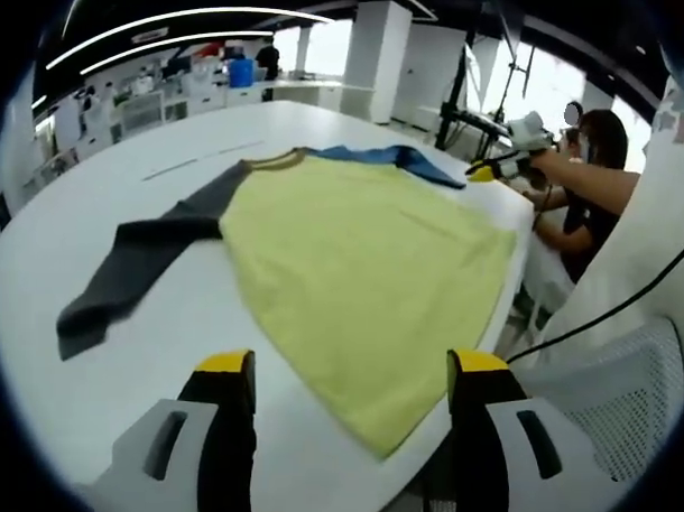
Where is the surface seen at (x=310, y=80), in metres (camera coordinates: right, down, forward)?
(-0.632, -3.286, 3.551)

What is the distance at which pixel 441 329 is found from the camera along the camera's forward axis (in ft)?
0.647

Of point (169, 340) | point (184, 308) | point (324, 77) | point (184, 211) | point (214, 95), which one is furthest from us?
point (324, 77)

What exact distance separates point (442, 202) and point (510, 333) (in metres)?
0.923

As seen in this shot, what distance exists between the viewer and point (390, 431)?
0.130 meters

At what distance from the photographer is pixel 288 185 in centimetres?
33.6

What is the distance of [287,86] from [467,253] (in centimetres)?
288.0

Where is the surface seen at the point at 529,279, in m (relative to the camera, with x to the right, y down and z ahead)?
(0.703, 0.092, 0.689)

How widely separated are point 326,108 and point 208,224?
3.150m

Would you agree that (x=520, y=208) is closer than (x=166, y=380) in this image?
No

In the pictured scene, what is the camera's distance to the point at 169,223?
22.3 cm

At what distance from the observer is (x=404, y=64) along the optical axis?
144.36 inches

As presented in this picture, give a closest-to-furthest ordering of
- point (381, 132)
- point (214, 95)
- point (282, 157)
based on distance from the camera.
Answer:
point (282, 157), point (381, 132), point (214, 95)

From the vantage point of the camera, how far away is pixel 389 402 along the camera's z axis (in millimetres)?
147

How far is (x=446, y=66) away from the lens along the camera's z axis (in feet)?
10.390

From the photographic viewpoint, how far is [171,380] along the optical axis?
0.130 m

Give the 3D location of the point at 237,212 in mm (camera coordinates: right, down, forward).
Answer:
(-131, -54, 274)

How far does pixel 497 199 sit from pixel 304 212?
42.3 centimetres

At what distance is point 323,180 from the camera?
0.358m

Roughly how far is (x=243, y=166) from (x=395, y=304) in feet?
1.075

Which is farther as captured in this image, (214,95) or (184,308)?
(214,95)

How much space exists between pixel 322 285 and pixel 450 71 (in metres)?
5.083

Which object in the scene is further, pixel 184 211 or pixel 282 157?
pixel 282 157
